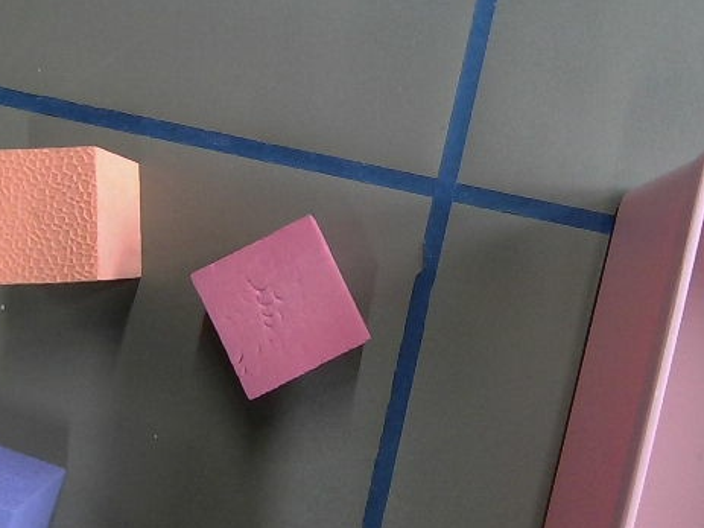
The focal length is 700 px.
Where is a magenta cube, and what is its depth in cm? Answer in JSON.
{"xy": [280, 326], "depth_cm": 30.8}
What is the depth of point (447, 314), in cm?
36.3
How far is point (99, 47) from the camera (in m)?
0.375
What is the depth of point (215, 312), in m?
0.309
